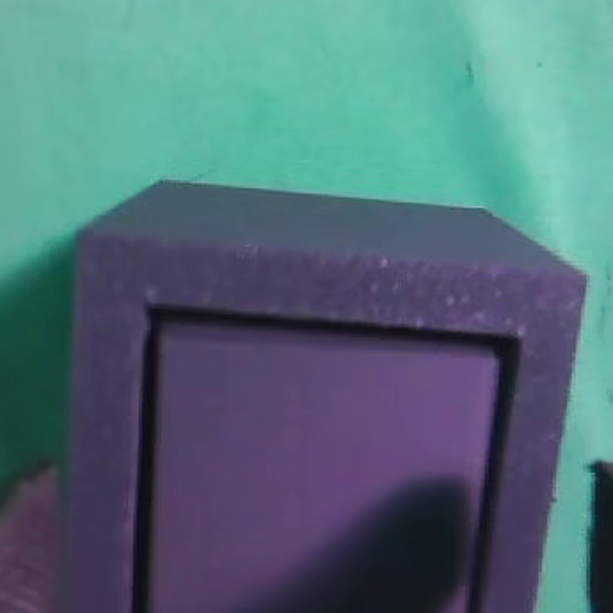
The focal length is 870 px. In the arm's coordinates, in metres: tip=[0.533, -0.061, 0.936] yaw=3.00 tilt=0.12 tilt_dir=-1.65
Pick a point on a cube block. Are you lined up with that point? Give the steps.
Cube block: at (302, 409)
Where the gripper would land: (315, 383)
Offset right in the picture: about -0.002 m
Offset up in the picture: about -0.005 m
Picture right, in the arm's axes = (cos(yaw), sin(yaw)) = (cos(3.00), sin(3.00)) = (-0.990, 0.141)
Picture up, in the arm's axes = (-sin(yaw), cos(yaw)) = (-0.141, -0.990)
Move = offset right * picture right + offset up * picture up = -0.002 * (-0.990, 0.141) + (-0.005) * (-0.141, -0.990) = (0.003, 0.005) m
New position = tip + move = (0.533, -0.061) + (0.003, 0.005) = (0.536, -0.056) m
Length of the move = sqrt(0.003^2 + 0.005^2) = 0.006 m
Lined up (within 0.02 m)? 0.006 < 0.02, so yes
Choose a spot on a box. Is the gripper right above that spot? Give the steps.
Box: at (322, 480)
Where the gripper would land: (315, 383)
Offset right in the picture: about 0.000 m
Offset up in the picture: about -0.017 m
Picture right, in the arm's axes = (cos(yaw), sin(yaw)) = (cos(3.00), sin(3.00)) = (-0.990, 0.141)
Picture up, in the arm's axes = (-sin(yaw), cos(yaw)) = (-0.141, -0.990)
Move = offset right * picture right + offset up * picture up = 0.000 * (-0.990, 0.141) + (-0.017) * (-0.141, -0.990) = (0.002, 0.017) m
New position = tip + move = (0.533, -0.061) + (0.002, 0.017) = (0.535, -0.044) m
Length of the move = sqrt(0.002^2 + 0.017^2) = 0.017 m
Lined up (within 0.02 m)? 0.017 < 0.02, so yes
